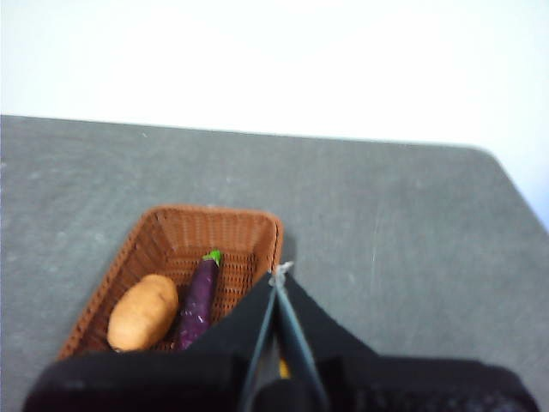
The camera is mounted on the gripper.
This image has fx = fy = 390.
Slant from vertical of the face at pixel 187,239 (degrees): 19 deg
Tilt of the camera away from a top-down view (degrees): 51 deg
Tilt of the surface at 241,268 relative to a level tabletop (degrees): 5 deg
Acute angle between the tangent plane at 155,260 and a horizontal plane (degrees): 66 deg
